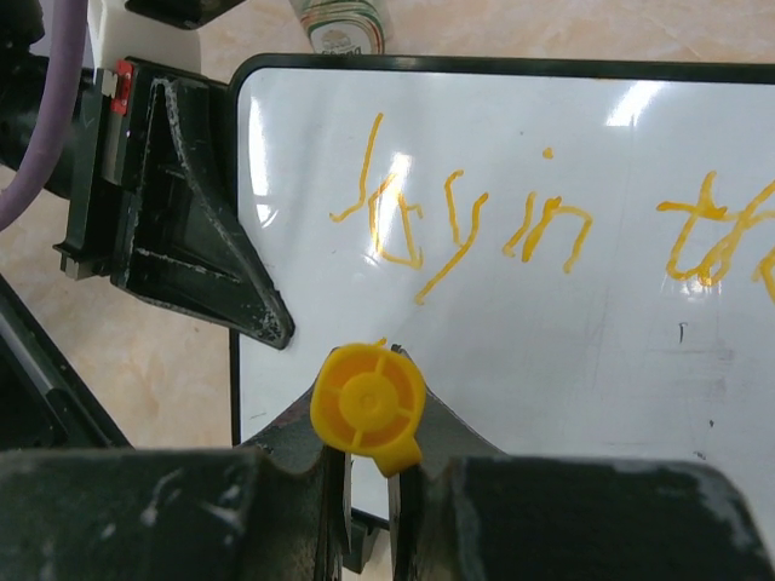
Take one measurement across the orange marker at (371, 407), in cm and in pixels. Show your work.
True size: about 1.8 cm
Edges: (311, 403), (422, 412)
Apparent size = sqrt((422 - 311)^2 + (412 - 403)^2) = 111 px
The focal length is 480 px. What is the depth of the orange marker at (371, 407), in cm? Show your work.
Depth = focal length * true size / apparent size = 480 * 1.8 / 111 = 7.8 cm
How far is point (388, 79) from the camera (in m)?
0.179
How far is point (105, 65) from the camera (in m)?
0.183
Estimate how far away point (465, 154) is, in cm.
17.4
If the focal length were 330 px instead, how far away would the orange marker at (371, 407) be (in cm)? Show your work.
Depth = focal length * true size / apparent size = 330 * 1.8 / 111 = 5.4 cm
